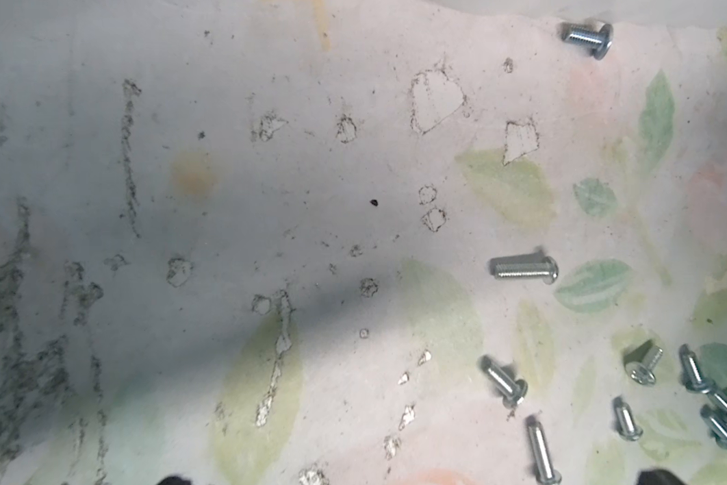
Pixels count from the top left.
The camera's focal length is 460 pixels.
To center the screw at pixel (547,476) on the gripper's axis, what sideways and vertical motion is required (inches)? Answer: 2.0 in to the right, 3.2 in down
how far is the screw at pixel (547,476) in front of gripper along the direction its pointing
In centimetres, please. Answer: ~5.7 cm
